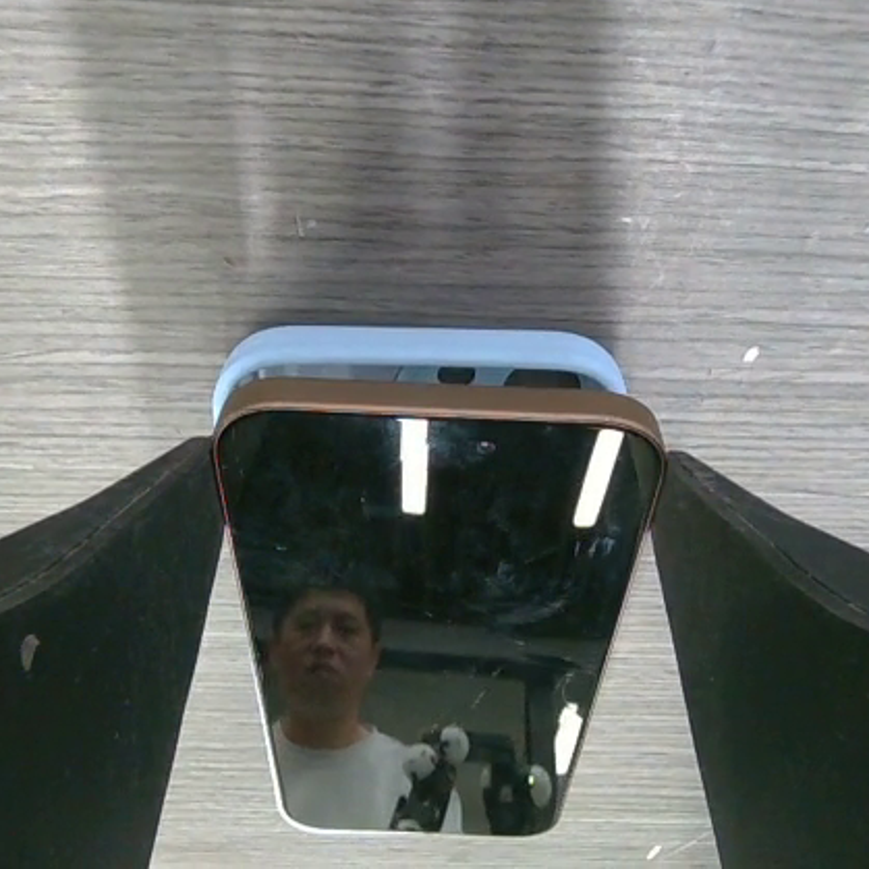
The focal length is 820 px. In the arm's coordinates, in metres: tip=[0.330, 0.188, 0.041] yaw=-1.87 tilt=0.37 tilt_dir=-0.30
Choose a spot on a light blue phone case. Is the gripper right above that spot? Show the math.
Light blue phone case: at (417, 351)
Going straight down, the gripper lands at: (435, 468)
Gap right in the picture ≈ -0.003 m
Gap up in the picture ≈ 0.018 m
Picture right, in the arm's axes = (cos(yaw), sin(yaw)) = (cos(-1.87), sin(-1.87)) = (-0.295, -0.956)
Picture up, in the arm's axes = (-sin(yaw), cos(yaw)) = (0.956, -0.295)
Move = gap right × picture right + gap up × picture up = -0.003 × (-0.295, -0.956) + 0.018 × (0.956, -0.295) = (0.018, -0.002) m
New position = tip + move = (0.330, 0.188) + (0.018, -0.002) = (0.348, 0.186) m
Length of the move = √(0.018² + (-0.002)²) = 0.018 m
Lined up (within 0.02 m)? 0.018 < 0.02, so yes
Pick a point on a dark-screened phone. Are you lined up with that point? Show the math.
Dark-screened phone: at (434, 641)
Going straight down, the gripper lands at: (435, 468)
Gap right in the picture ≈ 0.000 m
Gap up in the picture ≈ -0.034 m
Picture right, in the arm's axes = (cos(yaw), sin(yaw)) = (cos(-1.87), sin(-1.87)) = (-0.295, -0.956)
Picture up, in the arm's axes = (-sin(yaw), cos(yaw)) = (0.956, -0.295)
Move = gap right × picture right + gap up × picture up = 0.000 × (-0.295, -0.956) + (-0.034) × (0.956, -0.295) = (-0.033, 0.010) m
New position = tip + move = (0.330, 0.188) + (-0.033, 0.010) = (0.297, 0.198) m
Length of the move = √((-0.033)² + 0.010²) = 0.034 m
Lined up (within 0.02 m)? 0.034 ≥ 0.02, so no
